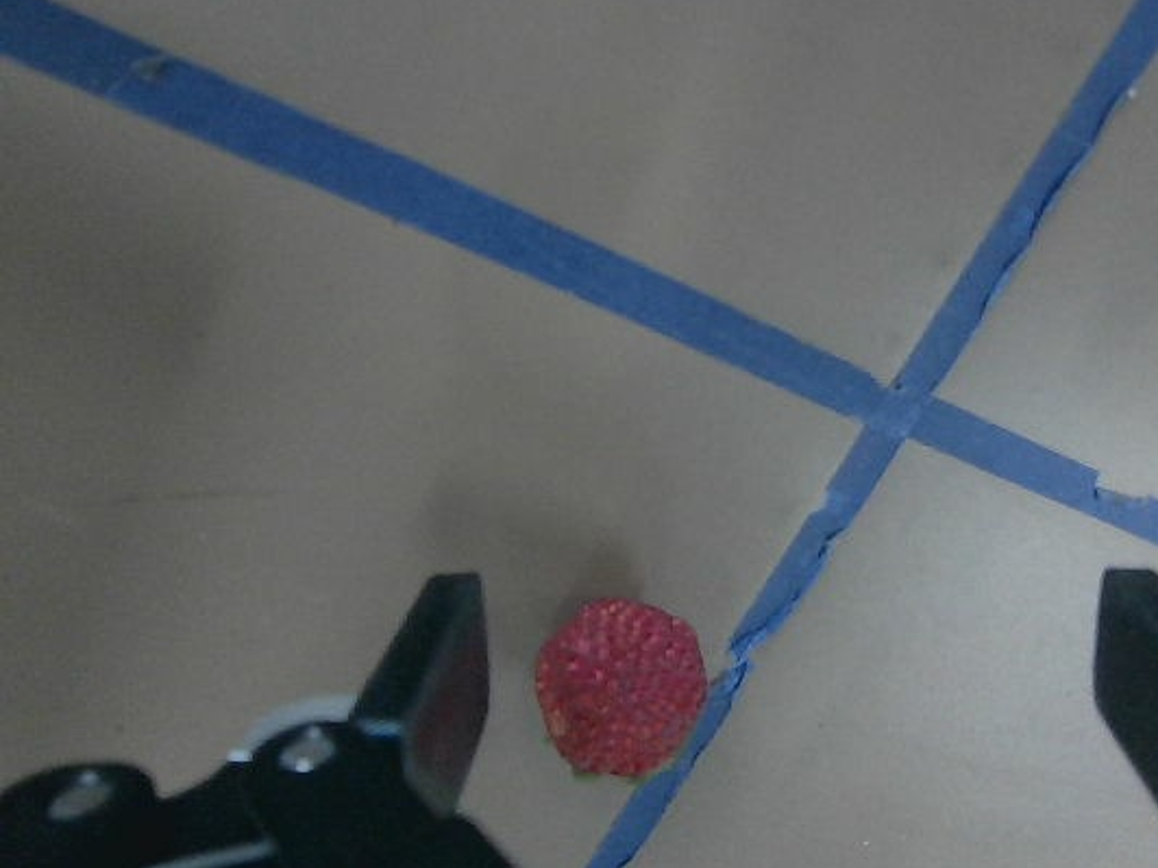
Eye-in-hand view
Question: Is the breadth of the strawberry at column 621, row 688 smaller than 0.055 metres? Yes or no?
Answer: yes

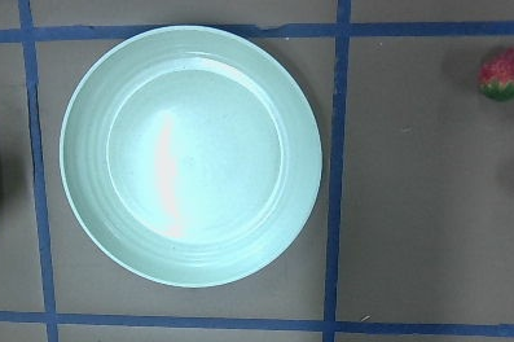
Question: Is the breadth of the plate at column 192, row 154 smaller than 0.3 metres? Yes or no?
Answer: yes

